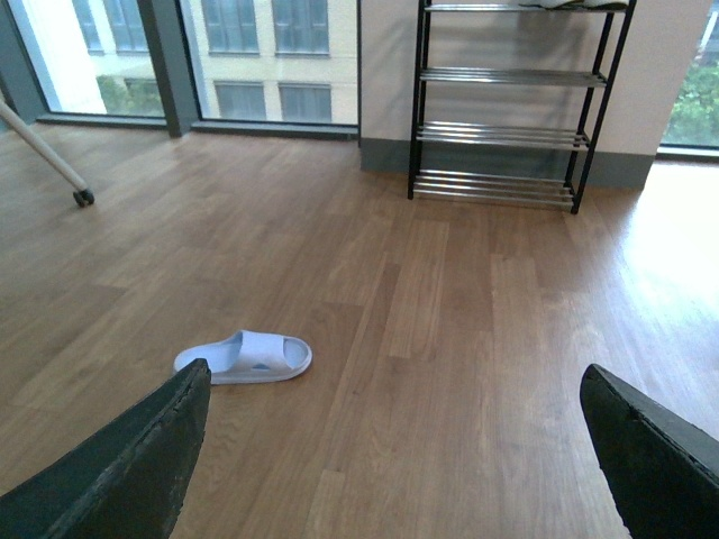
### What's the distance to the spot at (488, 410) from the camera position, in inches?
About 28.3 in

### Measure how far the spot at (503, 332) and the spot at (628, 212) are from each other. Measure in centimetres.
About 74.7 cm

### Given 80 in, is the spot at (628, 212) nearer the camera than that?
Yes

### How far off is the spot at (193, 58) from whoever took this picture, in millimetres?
About 1996 mm

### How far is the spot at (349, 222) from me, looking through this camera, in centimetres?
About 128.0 cm

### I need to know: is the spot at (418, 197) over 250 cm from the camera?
No

